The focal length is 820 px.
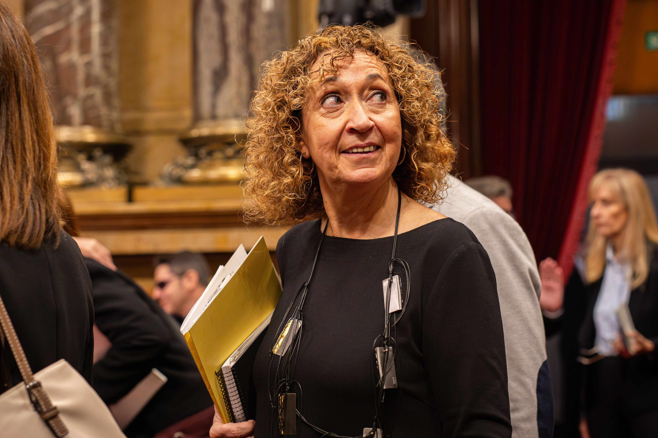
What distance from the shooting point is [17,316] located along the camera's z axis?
1113mm

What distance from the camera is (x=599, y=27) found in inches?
203

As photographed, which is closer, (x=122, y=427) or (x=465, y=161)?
(x=122, y=427)

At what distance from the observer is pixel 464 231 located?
142cm

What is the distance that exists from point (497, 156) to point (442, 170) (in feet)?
12.2

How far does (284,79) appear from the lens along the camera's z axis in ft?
5.46

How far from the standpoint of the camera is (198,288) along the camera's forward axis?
3.61 m

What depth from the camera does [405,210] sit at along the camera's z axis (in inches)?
60.6

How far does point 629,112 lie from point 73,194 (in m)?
5.18

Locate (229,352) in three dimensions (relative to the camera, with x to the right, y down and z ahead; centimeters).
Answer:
(-19, 25, 154)

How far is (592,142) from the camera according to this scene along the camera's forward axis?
5166 mm

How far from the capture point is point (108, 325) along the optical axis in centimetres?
261

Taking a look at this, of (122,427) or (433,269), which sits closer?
(433,269)

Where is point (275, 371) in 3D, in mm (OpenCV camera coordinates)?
(-95, 274, 1471)

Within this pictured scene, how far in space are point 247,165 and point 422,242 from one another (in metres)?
0.55

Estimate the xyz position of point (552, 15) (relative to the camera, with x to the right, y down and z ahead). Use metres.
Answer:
(1.40, -1.28, 5.17)

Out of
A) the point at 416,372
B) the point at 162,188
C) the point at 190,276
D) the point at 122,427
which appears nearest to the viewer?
the point at 416,372

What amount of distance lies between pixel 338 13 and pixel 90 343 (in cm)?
297

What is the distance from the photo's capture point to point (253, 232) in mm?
4677

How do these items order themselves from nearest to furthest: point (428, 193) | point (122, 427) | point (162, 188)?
point (428, 193) < point (122, 427) < point (162, 188)

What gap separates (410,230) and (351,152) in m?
0.18

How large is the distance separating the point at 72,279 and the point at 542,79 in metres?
4.41
